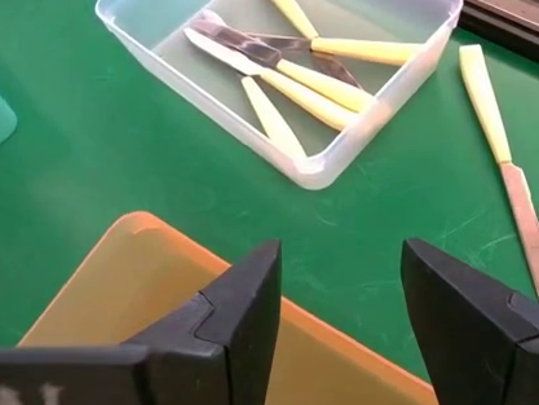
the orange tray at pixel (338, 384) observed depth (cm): 26.9
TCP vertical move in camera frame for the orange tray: down
